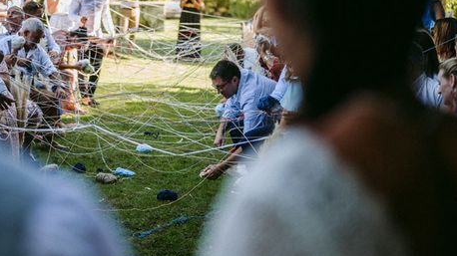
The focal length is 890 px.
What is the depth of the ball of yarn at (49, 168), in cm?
845.3
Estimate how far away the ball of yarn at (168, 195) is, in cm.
784.4
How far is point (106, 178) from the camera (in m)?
8.500
